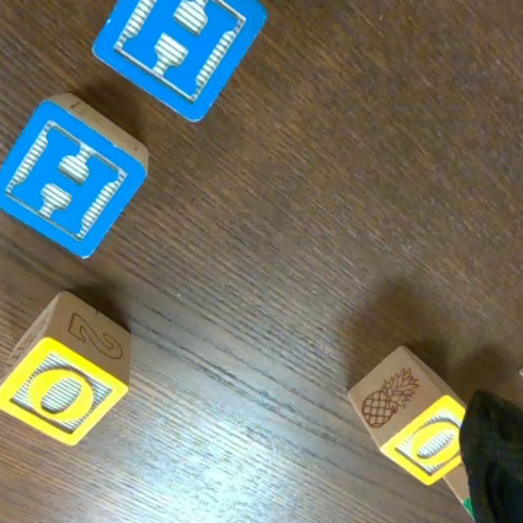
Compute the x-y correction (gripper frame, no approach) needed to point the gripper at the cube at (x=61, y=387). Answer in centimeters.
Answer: Move the gripper 4.0 centimeters left and 2.2 centimeters down.
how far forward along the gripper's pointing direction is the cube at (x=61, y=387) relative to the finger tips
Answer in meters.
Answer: 0.038 meters from the fingertips.
